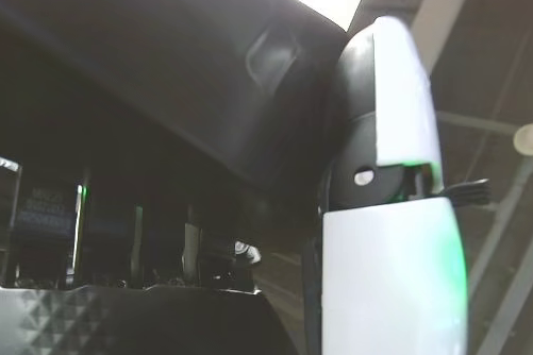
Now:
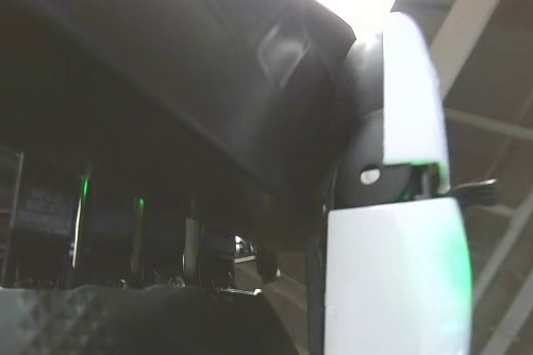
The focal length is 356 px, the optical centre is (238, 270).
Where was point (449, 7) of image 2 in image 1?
[417, 9]
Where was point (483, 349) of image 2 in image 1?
[480, 345]
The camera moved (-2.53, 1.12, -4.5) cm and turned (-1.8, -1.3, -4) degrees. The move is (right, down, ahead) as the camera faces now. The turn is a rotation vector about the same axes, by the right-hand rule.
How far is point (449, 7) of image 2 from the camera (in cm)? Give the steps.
Match in image 1: (417, 9)
Lens distortion: too large to triangulate
Estimated depth ≈ 192.2 cm
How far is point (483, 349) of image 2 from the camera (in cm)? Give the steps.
Match in image 1: (480, 345)
Lens distortion: small
Corrected for the turn = (480, 345) rotated by (1.8, 1.3, 4) degrees = (485, 352)
Shift in y = 352 - 349 = 3 px, too small to triangulate
Estimated depth ≈ 198.8 cm
